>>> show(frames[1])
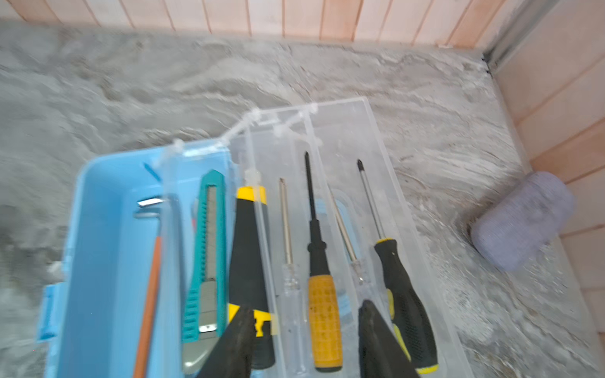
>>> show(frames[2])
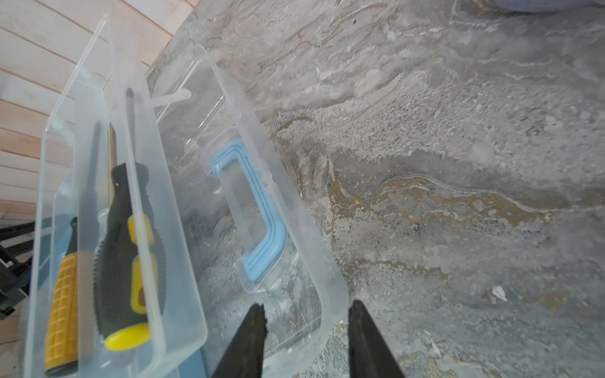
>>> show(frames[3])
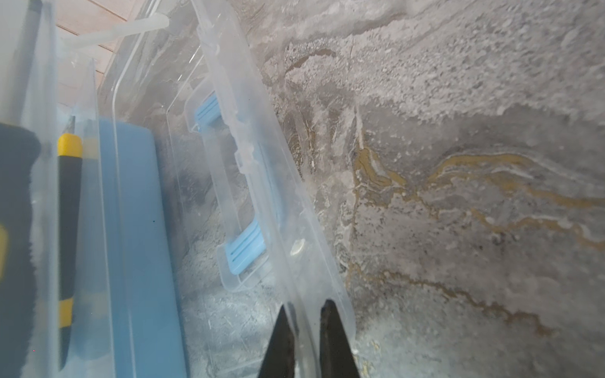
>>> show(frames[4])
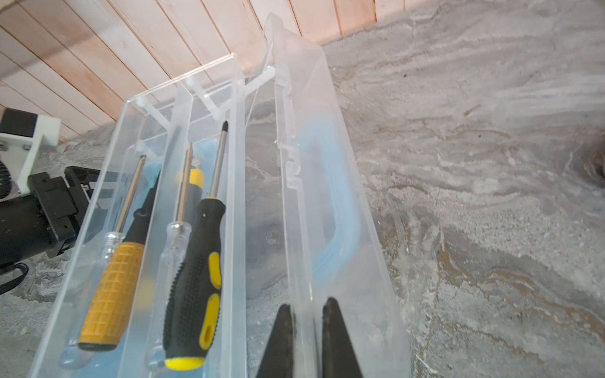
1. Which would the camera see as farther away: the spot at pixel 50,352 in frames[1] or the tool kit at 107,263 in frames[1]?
the tool kit at 107,263 in frames[1]
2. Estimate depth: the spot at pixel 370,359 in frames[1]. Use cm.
roughly 8.4 centimetres
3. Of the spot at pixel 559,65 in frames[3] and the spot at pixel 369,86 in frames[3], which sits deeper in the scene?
the spot at pixel 369,86 in frames[3]
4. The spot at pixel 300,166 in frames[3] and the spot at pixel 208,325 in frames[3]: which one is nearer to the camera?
the spot at pixel 300,166 in frames[3]
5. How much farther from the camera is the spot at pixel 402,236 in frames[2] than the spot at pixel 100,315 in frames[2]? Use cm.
roughly 6.7 centimetres
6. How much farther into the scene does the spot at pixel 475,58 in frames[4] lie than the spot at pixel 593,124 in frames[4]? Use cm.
roughly 7.7 centimetres
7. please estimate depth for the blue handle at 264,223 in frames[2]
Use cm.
roughly 23.6 centimetres
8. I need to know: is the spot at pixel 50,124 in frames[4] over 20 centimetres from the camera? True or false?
true
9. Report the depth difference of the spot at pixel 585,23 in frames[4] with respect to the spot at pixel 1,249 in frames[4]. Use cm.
roughly 7.6 centimetres
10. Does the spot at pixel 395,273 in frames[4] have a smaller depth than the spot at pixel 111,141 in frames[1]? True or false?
true
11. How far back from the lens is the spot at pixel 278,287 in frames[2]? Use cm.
roughly 21.8 centimetres
